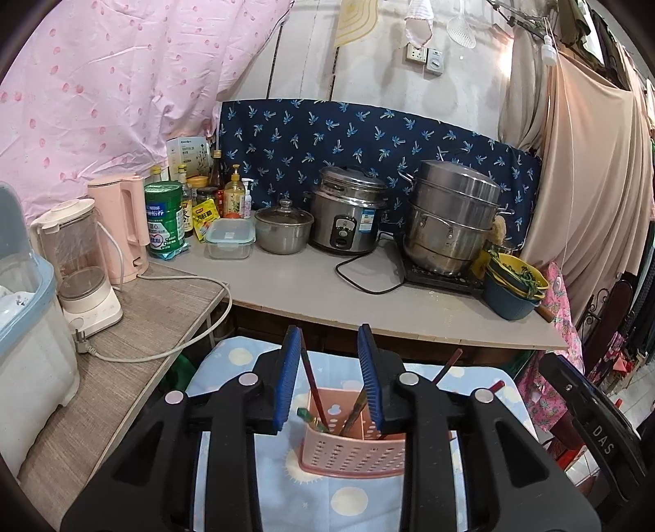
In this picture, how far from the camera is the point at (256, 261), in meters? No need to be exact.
It's about 0.71 meters away.

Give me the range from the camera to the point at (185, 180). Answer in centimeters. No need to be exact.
Looks like 69 centimeters.

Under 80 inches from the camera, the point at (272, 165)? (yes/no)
yes

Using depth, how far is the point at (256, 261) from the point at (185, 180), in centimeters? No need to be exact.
That's roughly 37 centimeters.

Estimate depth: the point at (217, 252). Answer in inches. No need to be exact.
About 26 inches.

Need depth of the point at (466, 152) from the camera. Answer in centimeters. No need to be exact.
The point at (466, 152) sits about 85 centimeters away.

